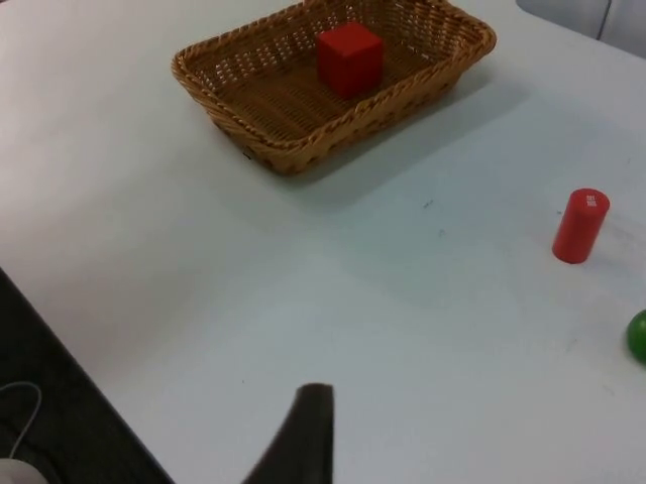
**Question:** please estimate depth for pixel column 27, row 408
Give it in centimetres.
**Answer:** Around 134.3 cm.

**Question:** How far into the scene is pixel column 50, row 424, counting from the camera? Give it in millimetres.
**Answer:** 1319 mm from the camera.

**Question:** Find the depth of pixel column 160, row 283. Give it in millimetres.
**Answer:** It's 503 mm away.

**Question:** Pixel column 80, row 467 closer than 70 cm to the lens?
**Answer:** Nope.

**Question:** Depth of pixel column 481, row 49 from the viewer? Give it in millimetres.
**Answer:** It's 609 mm away.

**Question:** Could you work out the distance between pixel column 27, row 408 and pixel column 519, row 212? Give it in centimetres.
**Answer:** Looks like 119.3 cm.

